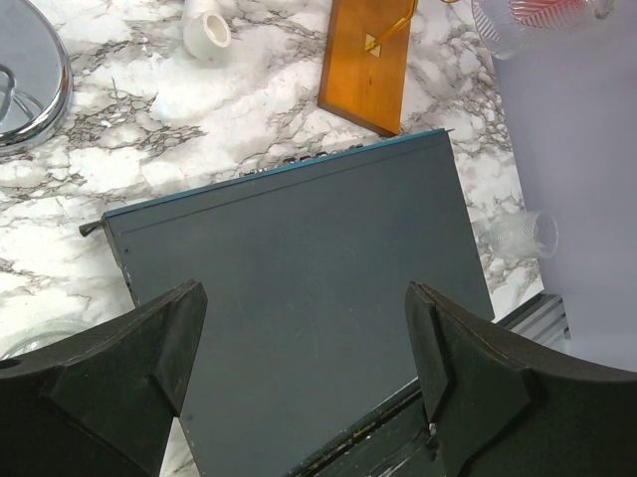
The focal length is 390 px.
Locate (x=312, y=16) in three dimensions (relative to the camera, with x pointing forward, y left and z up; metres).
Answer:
(0.487, 0.013, 0.286)

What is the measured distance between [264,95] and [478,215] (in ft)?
1.310

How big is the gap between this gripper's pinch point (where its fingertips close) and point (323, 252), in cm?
27.3

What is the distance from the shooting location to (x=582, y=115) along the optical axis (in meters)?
0.632

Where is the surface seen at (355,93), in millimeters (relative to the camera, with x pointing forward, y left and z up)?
(492, -43, 189)

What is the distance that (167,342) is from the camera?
0.374 feet

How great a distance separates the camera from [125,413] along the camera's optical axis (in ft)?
0.297

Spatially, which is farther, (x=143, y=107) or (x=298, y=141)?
(x=298, y=141)

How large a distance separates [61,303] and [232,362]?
15.4cm

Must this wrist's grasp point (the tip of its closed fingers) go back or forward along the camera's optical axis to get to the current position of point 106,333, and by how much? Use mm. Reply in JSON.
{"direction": "back", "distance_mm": 56}

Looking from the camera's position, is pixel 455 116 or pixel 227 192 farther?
pixel 455 116

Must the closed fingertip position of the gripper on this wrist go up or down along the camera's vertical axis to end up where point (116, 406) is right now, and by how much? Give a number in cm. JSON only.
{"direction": "down", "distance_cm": 1.8}

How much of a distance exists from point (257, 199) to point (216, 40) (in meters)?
0.153

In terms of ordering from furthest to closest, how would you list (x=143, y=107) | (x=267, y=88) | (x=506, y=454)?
(x=267, y=88)
(x=143, y=107)
(x=506, y=454)

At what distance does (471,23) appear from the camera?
0.666 m

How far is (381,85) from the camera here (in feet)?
1.693

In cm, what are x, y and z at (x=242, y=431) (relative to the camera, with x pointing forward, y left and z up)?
(36.2, 7.4, -17.6)

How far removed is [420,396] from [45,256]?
480mm

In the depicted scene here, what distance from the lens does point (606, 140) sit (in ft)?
2.022

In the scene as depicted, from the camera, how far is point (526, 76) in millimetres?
680

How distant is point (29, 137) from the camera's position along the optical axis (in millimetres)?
312

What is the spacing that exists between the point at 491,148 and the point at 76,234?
24.84 inches

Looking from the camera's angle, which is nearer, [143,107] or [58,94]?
[58,94]

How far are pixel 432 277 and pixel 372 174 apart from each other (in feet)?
0.522

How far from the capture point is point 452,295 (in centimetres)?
53.0

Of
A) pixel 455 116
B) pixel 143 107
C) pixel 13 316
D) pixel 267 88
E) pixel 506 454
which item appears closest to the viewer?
pixel 506 454

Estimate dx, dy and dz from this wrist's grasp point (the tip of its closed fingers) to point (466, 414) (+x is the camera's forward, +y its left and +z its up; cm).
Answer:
(-5.8, -4.1, -2.2)
